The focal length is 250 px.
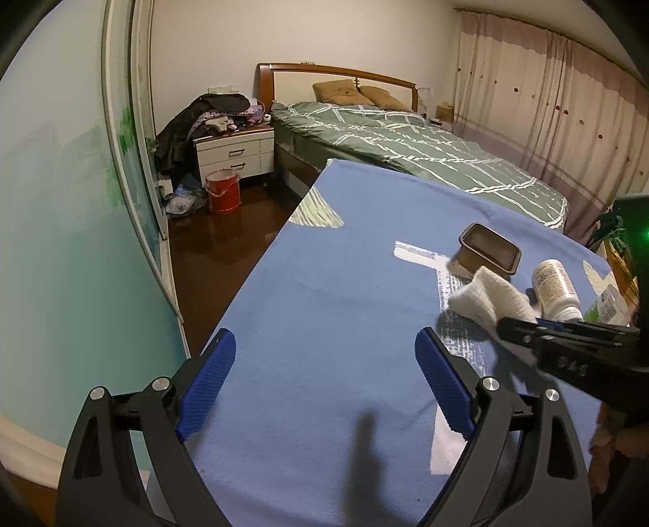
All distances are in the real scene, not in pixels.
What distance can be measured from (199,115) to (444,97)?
3076mm

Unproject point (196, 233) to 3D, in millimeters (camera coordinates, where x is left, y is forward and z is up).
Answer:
(810, 1449, 221)

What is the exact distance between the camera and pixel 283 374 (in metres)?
0.138

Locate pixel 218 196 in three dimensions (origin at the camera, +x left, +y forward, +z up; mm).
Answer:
(690, 1513, 471)

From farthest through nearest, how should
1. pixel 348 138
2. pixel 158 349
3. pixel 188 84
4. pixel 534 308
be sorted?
1. pixel 188 84
2. pixel 348 138
3. pixel 158 349
4. pixel 534 308

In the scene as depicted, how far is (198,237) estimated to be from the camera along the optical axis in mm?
1425

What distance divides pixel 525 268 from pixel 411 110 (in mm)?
2607

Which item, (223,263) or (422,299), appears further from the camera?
(223,263)

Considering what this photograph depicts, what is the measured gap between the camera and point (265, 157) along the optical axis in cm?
169.0

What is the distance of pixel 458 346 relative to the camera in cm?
15.8

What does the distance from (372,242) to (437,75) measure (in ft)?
11.374

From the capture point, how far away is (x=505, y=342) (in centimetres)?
14.9

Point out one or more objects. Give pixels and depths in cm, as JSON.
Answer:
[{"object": "white nightstand", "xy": [235, 152], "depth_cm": 154.5}, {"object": "blue tablecloth", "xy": [325, 264], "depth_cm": 21.1}, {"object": "crumpled white paper towel", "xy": [487, 300], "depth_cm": 15.2}, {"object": "red bucket", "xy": [222, 189], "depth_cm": 149.5}, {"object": "green quilt", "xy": [406, 138], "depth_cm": 140.5}, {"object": "brown plastic tray", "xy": [489, 249], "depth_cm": 23.2}]

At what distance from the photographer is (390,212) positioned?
0.278 meters

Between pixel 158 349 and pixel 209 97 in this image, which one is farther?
pixel 209 97

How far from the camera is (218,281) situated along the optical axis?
1185 mm

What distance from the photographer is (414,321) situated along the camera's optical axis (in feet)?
0.571

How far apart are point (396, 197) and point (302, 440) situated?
0.280 metres
